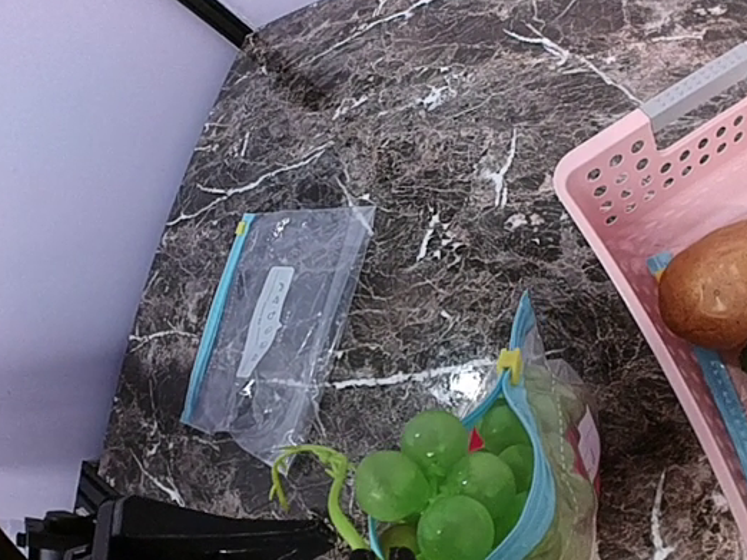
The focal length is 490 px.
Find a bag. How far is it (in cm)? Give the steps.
Pixel: (289, 277)
Edge pixels: (236, 441), (311, 211)
Span in the image = √((311 - 236)² + (441 - 211)²) = 242 px
True span ≈ 22.0 cm
Distance = focal length × true span / span in the image = 490 × 22.0 / 242 = 44.5 cm
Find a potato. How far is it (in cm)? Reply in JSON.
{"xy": [741, 277], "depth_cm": 18.4}
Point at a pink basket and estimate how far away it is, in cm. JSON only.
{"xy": [640, 198], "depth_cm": 25.6}
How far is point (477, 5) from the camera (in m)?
0.417
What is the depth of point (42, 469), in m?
0.533
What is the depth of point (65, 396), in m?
0.561
